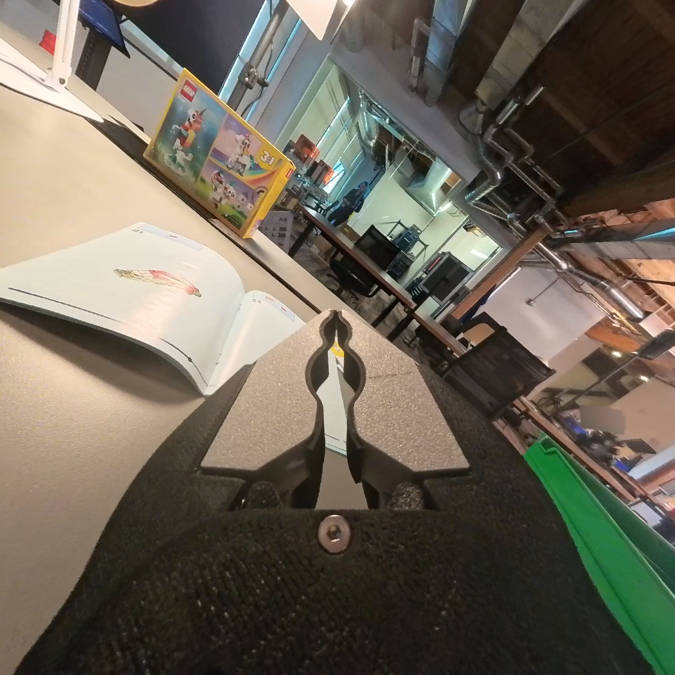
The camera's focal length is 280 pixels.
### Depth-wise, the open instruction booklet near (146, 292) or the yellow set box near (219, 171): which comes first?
The open instruction booklet

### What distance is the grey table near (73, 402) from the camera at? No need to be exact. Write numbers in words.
Thirteen centimetres

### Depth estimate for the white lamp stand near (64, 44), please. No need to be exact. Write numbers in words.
Thirty-seven centimetres

